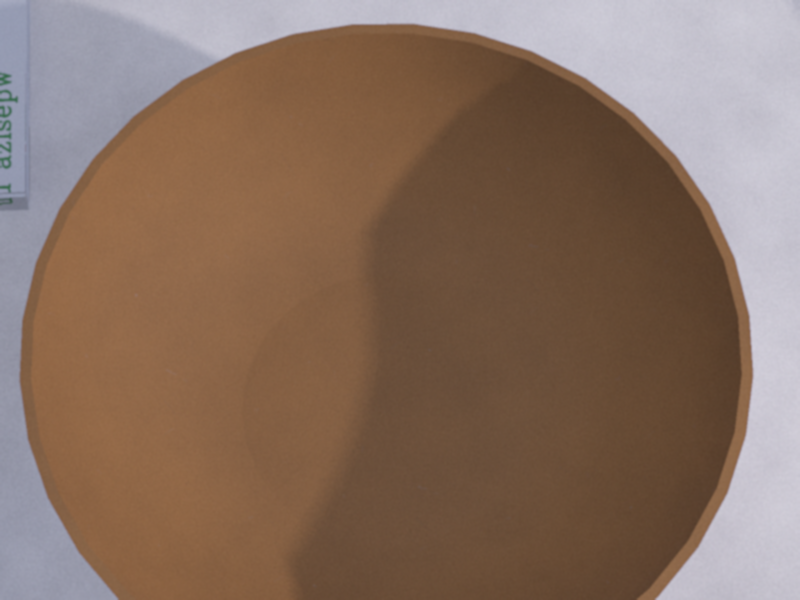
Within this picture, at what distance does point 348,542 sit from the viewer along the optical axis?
0.708m

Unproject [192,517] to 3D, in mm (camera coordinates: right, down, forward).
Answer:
(-55, 57, 703)

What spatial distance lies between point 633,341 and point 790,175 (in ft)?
0.251

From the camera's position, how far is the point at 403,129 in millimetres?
733

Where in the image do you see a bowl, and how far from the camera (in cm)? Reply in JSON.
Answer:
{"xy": [386, 334], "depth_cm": 73.1}

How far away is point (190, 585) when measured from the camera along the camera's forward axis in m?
0.683

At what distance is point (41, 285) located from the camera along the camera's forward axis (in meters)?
0.687

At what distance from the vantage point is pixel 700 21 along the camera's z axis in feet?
2.536

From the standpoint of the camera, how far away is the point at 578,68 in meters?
0.767

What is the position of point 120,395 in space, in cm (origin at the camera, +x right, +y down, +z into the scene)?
(-7.4, 2.5, 70.7)

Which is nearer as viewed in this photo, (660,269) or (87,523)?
(87,523)

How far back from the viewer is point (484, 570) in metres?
0.703

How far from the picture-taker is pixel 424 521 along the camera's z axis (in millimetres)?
711

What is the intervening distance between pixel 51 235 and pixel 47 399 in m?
0.043

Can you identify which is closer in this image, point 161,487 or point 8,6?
point 161,487

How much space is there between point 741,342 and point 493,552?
0.286 ft

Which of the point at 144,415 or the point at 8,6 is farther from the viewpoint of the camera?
the point at 8,6

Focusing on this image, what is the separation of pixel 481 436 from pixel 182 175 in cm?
10.7
